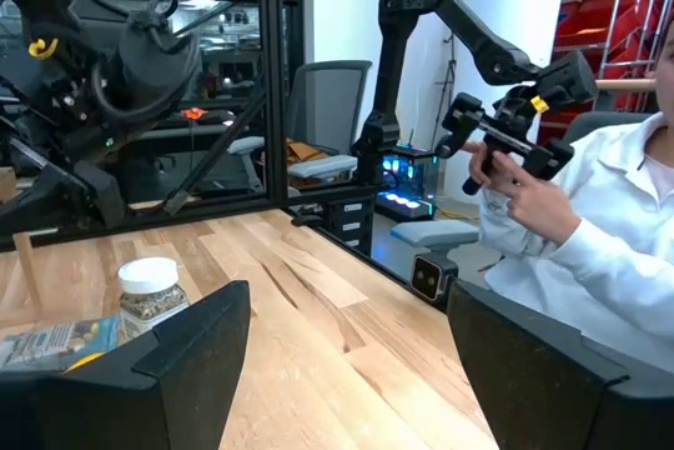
Edge to edge, the white lid spans 4.4 cm.
Of the white shirt at x=612, y=283 and the white lid, the camera is closer to the white lid.
